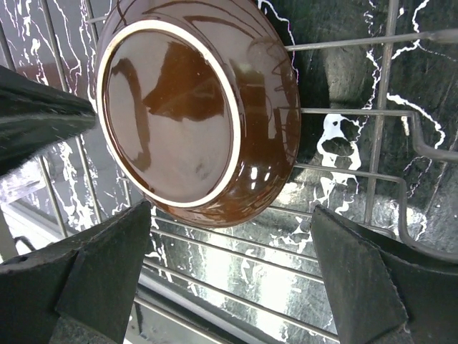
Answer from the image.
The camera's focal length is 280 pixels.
Sideways direction for the dish rack at pixel [446, 36] to reach alignment with the gripper, in image terms: left.
To reach the dish rack at pixel [446, 36], the glossy brown bowl at pixel [197, 94] would have to move horizontally in the image, toward the right.
Considering only the image's vertical axis, the way the dish rack at pixel [446, 36] lies from the glossy brown bowl at pixel [197, 94] is up.
